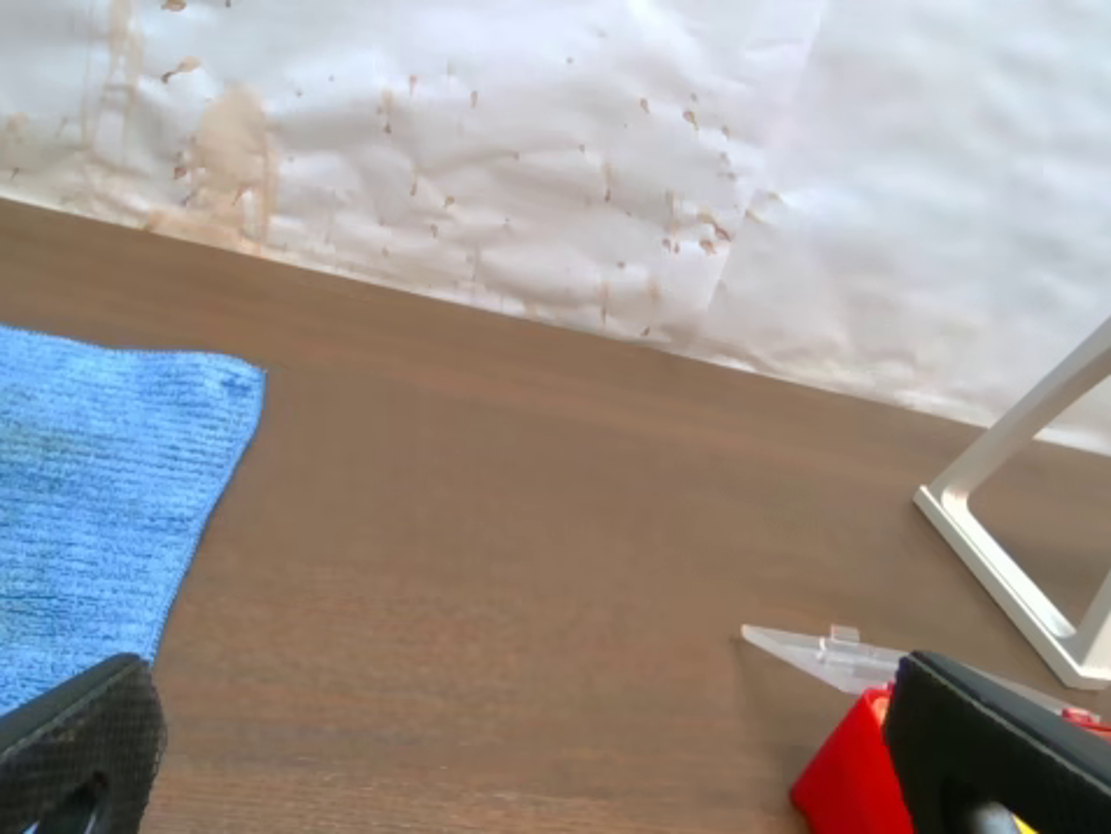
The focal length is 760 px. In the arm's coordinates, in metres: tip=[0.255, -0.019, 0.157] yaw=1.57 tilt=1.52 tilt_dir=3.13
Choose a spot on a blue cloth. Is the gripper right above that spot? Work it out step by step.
Blue cloth: at (5, 457)
Spot straight below the gripper: below the picture
Offset right in the picture ≈ -0.194 m
Offset up in the picture ≈ 0.194 m
Picture right, in the arm's axes = (cos(yaw), sin(yaw)) = (cos(1.57), sin(1.57)) = (0.001, 1.000)
Picture up, in the arm's axes = (-sin(yaw), cos(yaw)) = (-1.000, 0.001)
Move = offset right · picture right + offset up · picture up = -0.194 · (0.001, 1.000) + 0.194 · (-1.000, 0.001) = (-0.194, -0.194) m
Target = tip + move = (0.255, -0.019) + (-0.194, -0.194) = (0.061, -0.213) m
Length of the move = √((-0.194)² + (-0.194)²) = 0.274 m
Lined up (within 0.02 m)? 0.274 ≥ 0.02, so no
